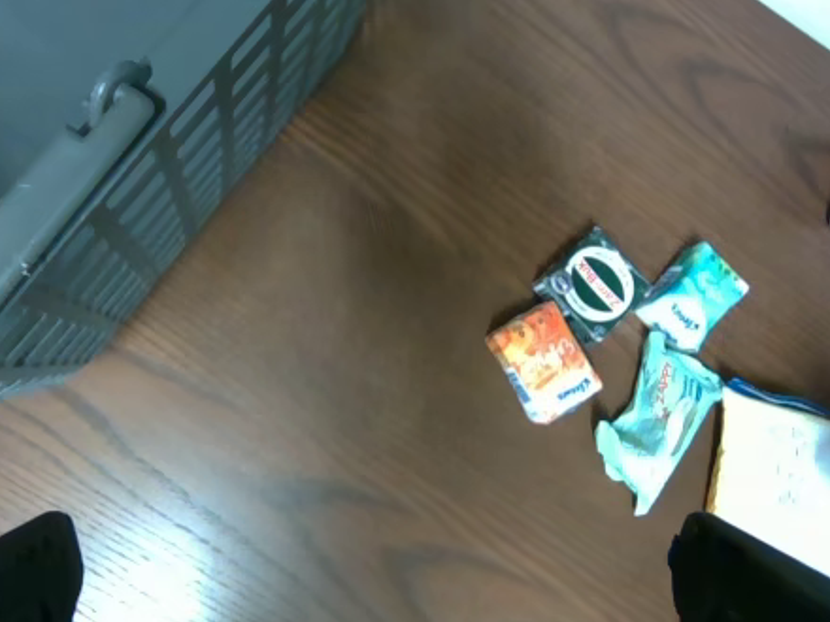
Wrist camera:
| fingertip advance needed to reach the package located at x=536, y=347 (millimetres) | 312 |
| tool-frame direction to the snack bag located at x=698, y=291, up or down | down |
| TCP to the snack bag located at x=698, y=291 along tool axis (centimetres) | 34.9 |
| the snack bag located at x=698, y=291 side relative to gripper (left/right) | right |
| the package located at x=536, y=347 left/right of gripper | right |
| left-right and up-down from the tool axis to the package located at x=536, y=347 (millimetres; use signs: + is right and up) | [117, -127] |
